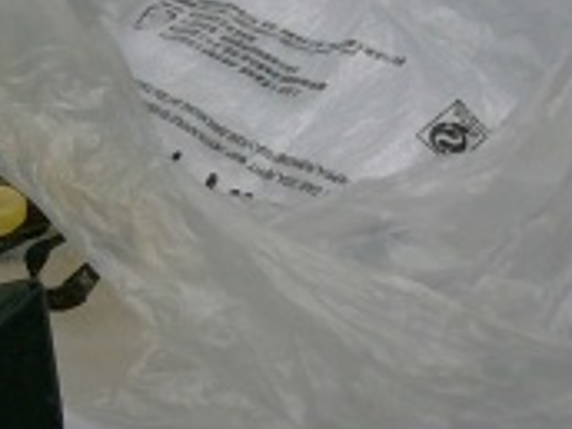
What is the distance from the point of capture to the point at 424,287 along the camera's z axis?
0.170 m

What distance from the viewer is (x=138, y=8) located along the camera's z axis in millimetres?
303

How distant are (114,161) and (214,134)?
86mm

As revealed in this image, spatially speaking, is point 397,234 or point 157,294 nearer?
point 157,294

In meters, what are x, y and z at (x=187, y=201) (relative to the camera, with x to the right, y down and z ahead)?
(-0.020, -0.002, 0.150)

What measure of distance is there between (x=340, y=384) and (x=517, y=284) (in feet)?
0.176

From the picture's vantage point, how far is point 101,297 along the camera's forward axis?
0.150 meters

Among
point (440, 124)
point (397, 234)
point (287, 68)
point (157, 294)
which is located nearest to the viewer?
point (157, 294)

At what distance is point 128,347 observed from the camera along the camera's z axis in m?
0.154

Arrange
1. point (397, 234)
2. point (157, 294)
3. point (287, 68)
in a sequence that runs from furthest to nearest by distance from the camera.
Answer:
point (287, 68) > point (397, 234) > point (157, 294)

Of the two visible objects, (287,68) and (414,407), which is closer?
(414,407)

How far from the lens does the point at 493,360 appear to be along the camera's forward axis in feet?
0.519

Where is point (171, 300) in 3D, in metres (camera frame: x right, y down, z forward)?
(-0.024, 0.018, 0.150)

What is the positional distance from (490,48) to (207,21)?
108 millimetres

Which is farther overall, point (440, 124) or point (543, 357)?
point (440, 124)

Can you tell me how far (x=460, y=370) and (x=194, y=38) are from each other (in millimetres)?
173

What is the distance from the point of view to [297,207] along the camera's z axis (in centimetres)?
20.4

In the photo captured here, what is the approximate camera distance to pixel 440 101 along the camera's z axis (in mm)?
228

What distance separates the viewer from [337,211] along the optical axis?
0.651 ft

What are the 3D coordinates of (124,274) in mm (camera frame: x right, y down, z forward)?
(-33, 13, 150)

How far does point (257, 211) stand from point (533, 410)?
0.095m

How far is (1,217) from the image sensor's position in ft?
0.537

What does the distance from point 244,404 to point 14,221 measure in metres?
0.065
